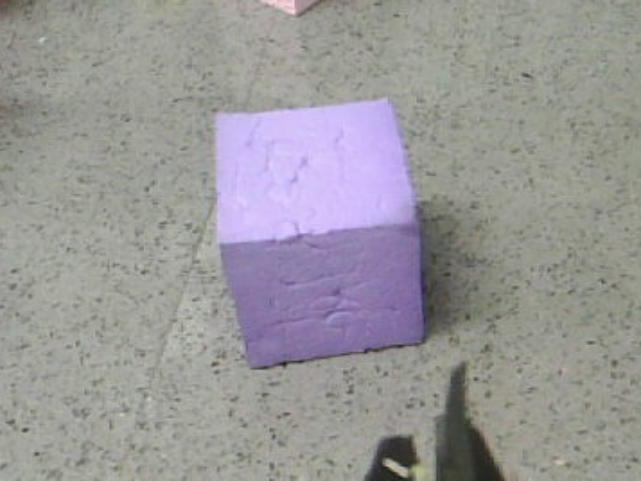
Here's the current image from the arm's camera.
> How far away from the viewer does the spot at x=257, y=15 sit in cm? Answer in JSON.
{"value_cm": 44.8}
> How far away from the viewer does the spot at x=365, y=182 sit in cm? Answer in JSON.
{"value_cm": 26.8}
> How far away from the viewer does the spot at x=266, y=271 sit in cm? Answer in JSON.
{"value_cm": 26.4}
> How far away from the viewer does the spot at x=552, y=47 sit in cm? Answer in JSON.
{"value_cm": 40.7}
